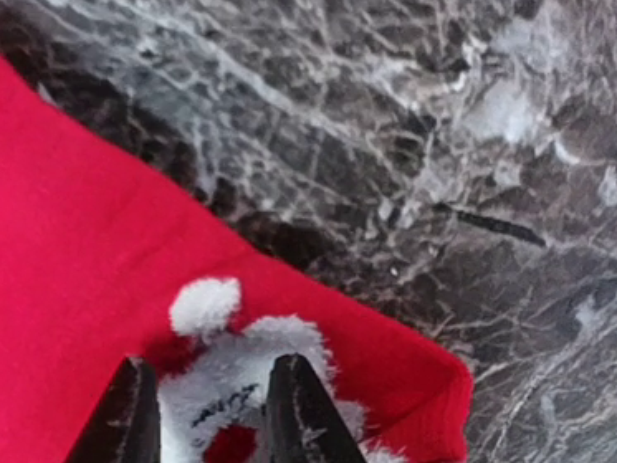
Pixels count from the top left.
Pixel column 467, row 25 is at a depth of 87 millimeters.
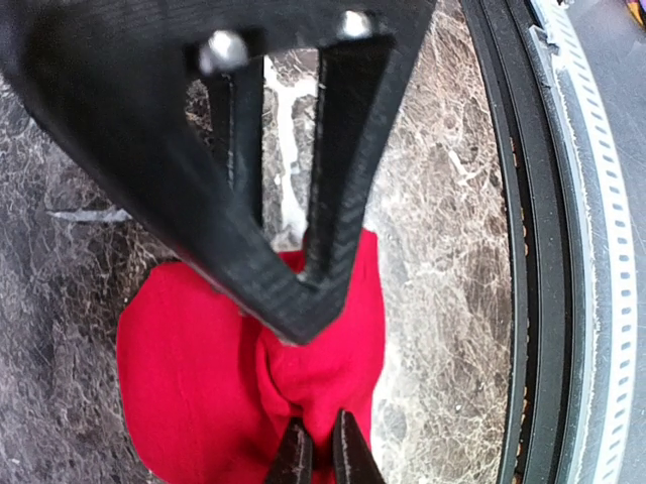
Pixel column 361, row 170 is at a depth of 62 millimeters.
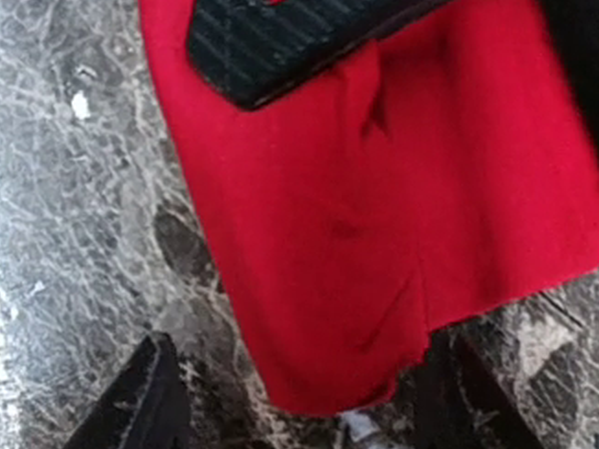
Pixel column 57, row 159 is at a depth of 109 millimeters.
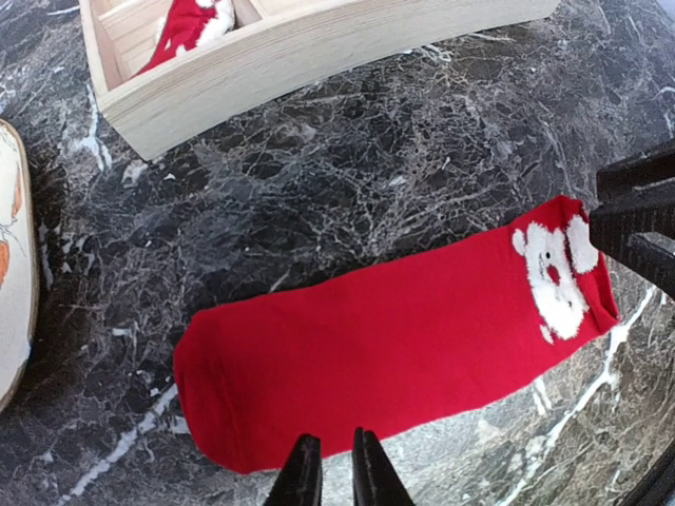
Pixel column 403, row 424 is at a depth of 151 millimeters.
